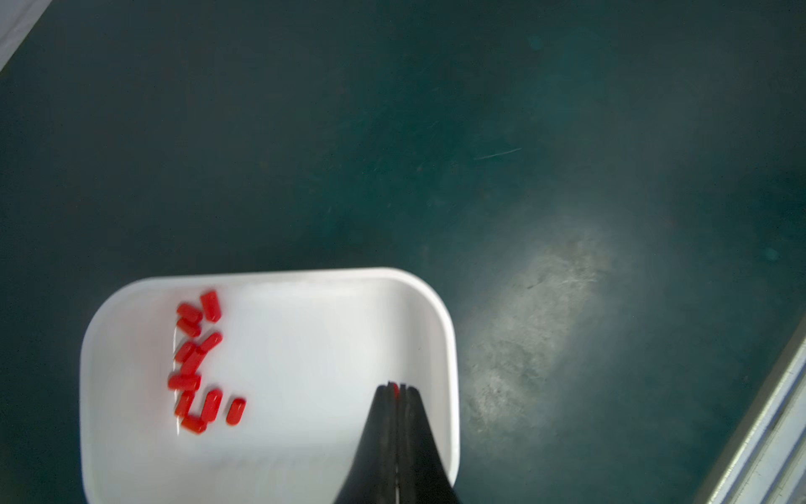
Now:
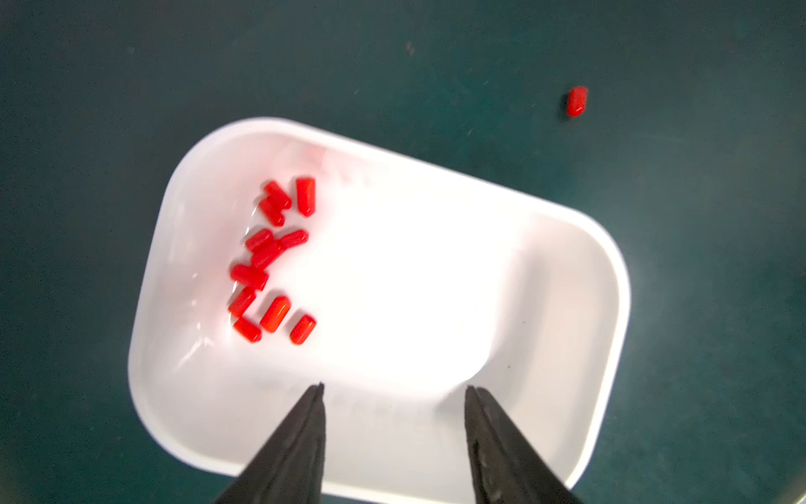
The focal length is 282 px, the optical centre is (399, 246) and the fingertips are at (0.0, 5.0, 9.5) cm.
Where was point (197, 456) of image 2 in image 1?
out of view
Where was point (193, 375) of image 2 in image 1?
[155, 475]
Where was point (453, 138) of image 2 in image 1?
[317, 219]
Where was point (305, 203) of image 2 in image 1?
[212, 311]
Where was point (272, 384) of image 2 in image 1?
[222, 462]
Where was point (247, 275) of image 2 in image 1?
[182, 382]
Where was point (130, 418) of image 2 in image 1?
out of view
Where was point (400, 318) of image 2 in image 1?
[315, 376]
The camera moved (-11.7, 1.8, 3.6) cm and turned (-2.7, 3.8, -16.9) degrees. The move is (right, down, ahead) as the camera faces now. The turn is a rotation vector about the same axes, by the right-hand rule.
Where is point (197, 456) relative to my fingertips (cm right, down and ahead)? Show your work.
Match in image 1: out of view, so can't triangulate
Depth ≈ 14.9 cm
Right of the camera ≈ -10.7 cm
Down from the camera ≈ 10.4 cm
From the fingertips = (right, down, depth) − fingertips = (-10.7, 10.4, 14.9) − (0.0, 5.0, 9.5) = (-10.7, 5.4, 5.4) cm
Between the fingers? no
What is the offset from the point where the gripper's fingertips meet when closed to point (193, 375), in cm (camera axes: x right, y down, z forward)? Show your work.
Match in image 1: (155, 475)
Lens distortion: small
With the camera's turn undone = (155, 475) rotated by (2.7, -3.8, 16.9) degrees = (71, 384)
Parallax in x = 71 − 193 = -122 px
Pixels from centre = 71 − 399 = -328 px
Depth = (focal length × move right − pixels from centre × move ahead) ÷ parallax = (282 × (-11.7) − (-328) × 3.6) ÷ (-122) = (-3299.4 − (-1180.8)) ÷ (-122) = -2118.6 ÷ (-122) = 17.4 cm
Right of the camera ≈ -12.7 cm
Down from the camera ≈ 7.5 cm
From the fingertips = (right, down, depth) − fingertips = (-12.7, 7.5, 17.4) − (0.0, 5.0, 9.5) = (-12.7, 2.5, 7.9) cm
Between the fingers? no
